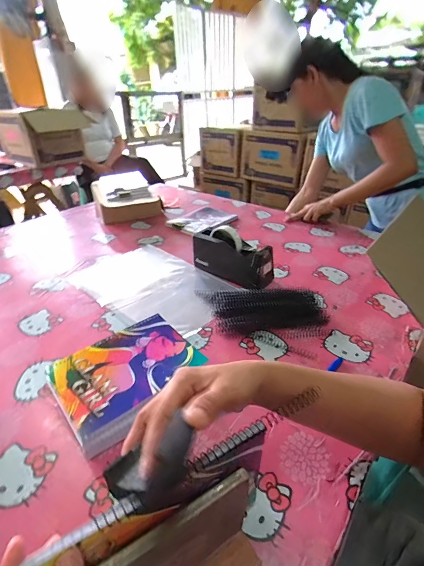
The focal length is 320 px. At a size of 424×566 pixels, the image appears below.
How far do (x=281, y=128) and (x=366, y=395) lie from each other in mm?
1792

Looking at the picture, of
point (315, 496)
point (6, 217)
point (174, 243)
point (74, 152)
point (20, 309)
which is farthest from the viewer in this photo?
point (74, 152)

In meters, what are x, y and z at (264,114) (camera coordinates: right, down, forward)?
(0.299, -0.960, 1.798)

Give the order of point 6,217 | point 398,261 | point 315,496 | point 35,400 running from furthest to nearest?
point 6,217, point 398,261, point 35,400, point 315,496

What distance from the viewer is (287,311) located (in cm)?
62.9

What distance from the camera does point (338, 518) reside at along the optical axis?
13.88 inches

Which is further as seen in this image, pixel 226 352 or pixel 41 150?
pixel 41 150

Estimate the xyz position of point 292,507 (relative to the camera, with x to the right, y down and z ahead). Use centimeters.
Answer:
(9.3, 25.9, 36.4)

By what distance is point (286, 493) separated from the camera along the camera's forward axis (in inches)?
14.78

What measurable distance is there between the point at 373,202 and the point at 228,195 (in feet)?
4.357

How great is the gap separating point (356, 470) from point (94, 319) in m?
0.522

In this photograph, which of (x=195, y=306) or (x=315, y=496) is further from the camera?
(x=195, y=306)

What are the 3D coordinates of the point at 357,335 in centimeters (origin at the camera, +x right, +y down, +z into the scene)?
(27.7, 10.0, 59.9)

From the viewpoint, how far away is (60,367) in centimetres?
45.8

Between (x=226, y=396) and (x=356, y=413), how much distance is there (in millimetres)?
155

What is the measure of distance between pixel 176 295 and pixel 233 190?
5.540 feet

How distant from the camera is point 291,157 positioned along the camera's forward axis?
5.878ft

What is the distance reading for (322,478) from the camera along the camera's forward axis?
1.274 feet

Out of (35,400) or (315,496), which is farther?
(35,400)

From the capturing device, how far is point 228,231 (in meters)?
0.737

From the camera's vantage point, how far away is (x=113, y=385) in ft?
1.464

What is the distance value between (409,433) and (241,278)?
0.477 metres

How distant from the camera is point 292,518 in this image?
1.164 feet
